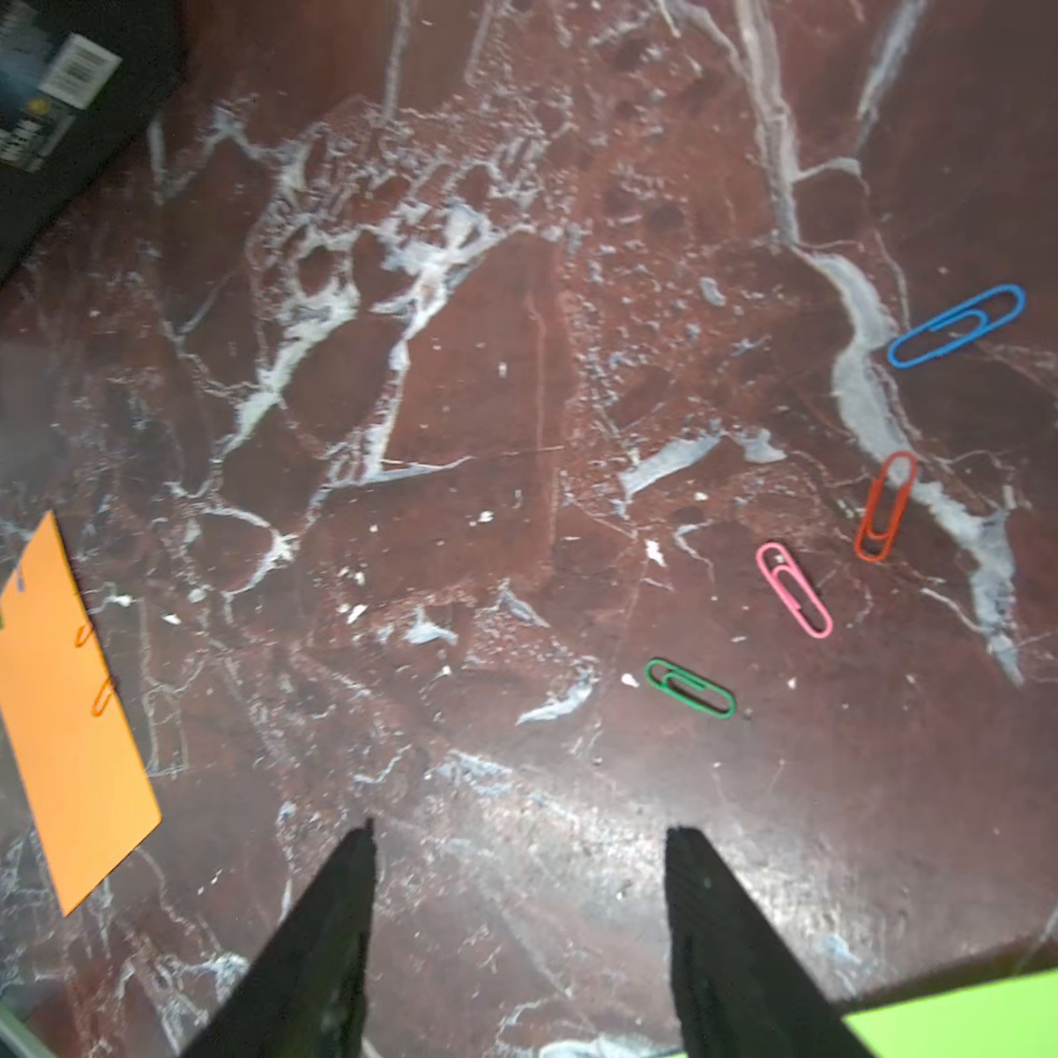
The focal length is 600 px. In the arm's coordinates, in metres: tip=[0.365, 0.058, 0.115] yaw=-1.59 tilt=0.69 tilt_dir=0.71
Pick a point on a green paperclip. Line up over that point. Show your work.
Green paperclip: at (687, 677)
Where the gripper would land: (682, 706)
Offset right in the picture ≈ 0.002 m
Offset up in the picture ≈ 0.009 m
Picture right, in the arm's axes = (cos(yaw), sin(yaw)) = (cos(-1.59), sin(-1.59)) = (-0.019, -1.000)
Picture up, in the arm's axes = (-sin(yaw), cos(yaw)) = (1.000, -0.019)
Move = offset right × picture right + offset up × picture up = 0.002 × (-0.019, -1.000) + 0.009 × (1.000, -0.019) = (0.009, -0.002) m
New position = tip + move = (0.365, 0.058) + (0.009, -0.002) = (0.374, 0.056) m
Distance to move = √(0.009² + (-0.002)²) = 0.009 m
Lined up before moving (within 0.02 m)? 0.009 < 0.02, so yes
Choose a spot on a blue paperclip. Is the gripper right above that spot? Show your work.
Blue paperclip: at (964, 310)
Where the gripper would land: (682, 706)
Offset right in the picture ≈ 0.073 m
Offset up in the picture ≈ 0.102 m
Picture right, in the arm's axes = (cos(yaw), sin(yaw)) = (cos(-1.59), sin(-1.59)) = (-0.019, -1.000)
Picture up, in the arm's axes = (-sin(yaw), cos(yaw)) = (1.000, -0.019)
Move = offset right × picture right + offset up × picture up = 0.073 × (-0.019, -1.000) + 0.102 × (1.000, -0.019) = (0.101, -0.075) m
New position = tip + move = (0.365, 0.058) + (0.101, -0.075) = (0.466, -0.017) m
Distance to move = √(0.101² + (-0.075)²) = 0.126 m
Lined up (within 0.02 m)? 0.126 ≥ 0.02, so no
